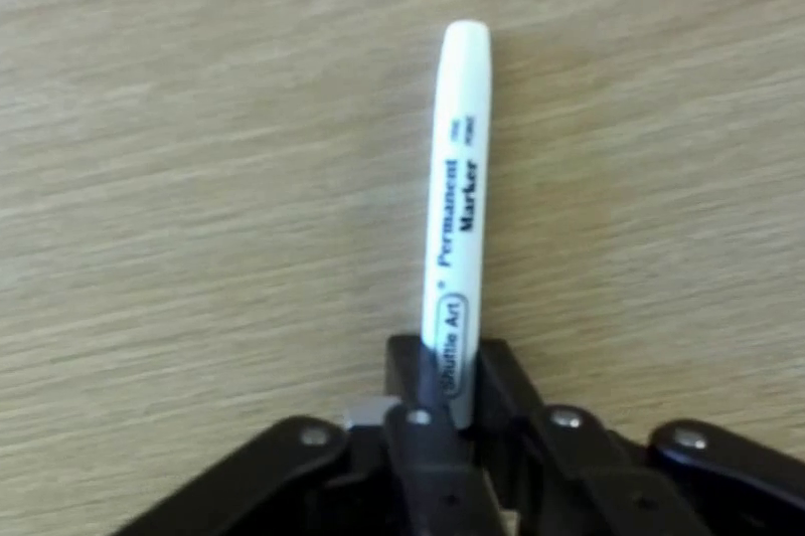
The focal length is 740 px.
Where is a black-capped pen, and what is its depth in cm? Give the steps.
Pixel: (458, 205)
Endpoints: (427, 222), (484, 225)
Size in the image = sqrt((484 - 427)**2 + (225 - 222)**2) = 57 px
True size ~ 1.2 cm
Distance from the camera = focal length * true size / size in the image = 740 * 1.2 / 57 = 15.6 cm
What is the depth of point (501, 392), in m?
0.144
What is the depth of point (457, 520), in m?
0.093
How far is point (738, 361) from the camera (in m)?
0.170
